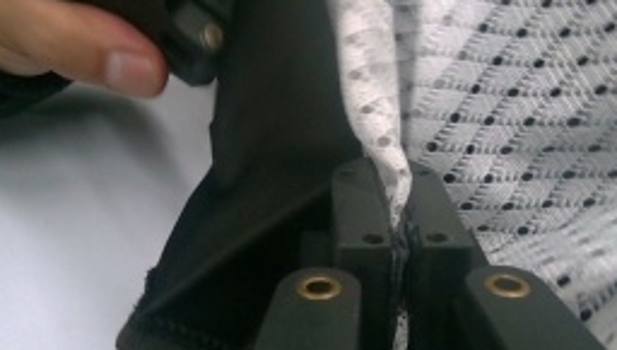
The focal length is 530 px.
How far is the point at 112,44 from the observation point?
144 mm

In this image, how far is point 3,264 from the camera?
207 millimetres

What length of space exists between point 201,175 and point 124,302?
0.067m

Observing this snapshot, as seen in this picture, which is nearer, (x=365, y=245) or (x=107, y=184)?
(x=365, y=245)

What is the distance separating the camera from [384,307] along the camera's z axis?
0.266 feet

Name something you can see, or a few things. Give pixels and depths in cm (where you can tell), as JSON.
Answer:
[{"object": "mesh bag", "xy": [606, 61]}, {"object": "black garment", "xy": [271, 143], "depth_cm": 13.7}]

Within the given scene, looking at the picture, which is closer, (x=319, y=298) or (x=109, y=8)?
(x=319, y=298)

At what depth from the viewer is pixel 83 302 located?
199mm

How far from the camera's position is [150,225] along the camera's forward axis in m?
0.223

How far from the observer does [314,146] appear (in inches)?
4.84

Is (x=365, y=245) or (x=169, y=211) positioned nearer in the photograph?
(x=365, y=245)

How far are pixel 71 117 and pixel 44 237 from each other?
71 millimetres

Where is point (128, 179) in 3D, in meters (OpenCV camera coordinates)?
(-0.080, 0.002, 0.238)

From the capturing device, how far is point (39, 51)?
149 mm

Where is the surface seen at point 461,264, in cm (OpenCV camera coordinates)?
(2.3, 1.4, 7.9)

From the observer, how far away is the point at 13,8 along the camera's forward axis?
0.147 m

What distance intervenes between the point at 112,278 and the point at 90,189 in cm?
4.7

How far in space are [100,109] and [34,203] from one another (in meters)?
0.061
